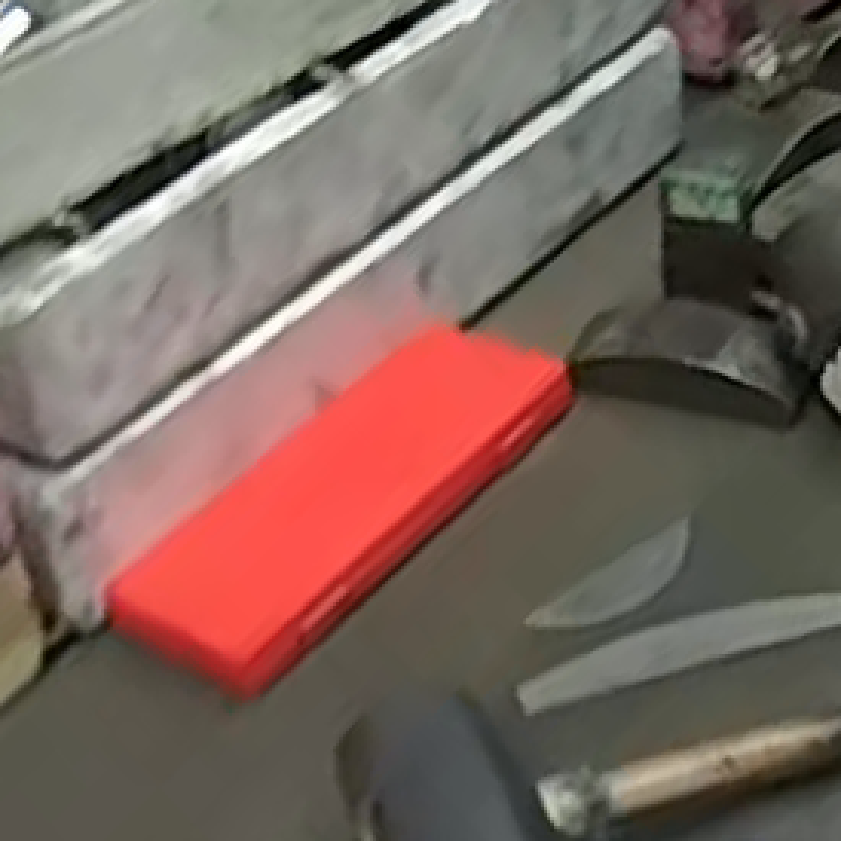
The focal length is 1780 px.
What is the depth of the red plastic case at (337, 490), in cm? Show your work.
Edges: (165, 657), (515, 344)
Real size ≈ 23.5 cm
Apparent size = √((515 - 165)² + (657 - 344)²) = 470 px
Distance = focal length × real size / apparent size = 1780 × 23.5 / 470 = 89.0 cm
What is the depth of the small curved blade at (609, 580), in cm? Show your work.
Edges: (524, 624), (691, 522)
Real size ≈ 9.1 cm
Apparent size = √((691 - 524)² + (624 - 522)²) = 196 px
Distance = focal length × real size / apparent size = 1780 × 9.1 / 196 = 82.6 cm
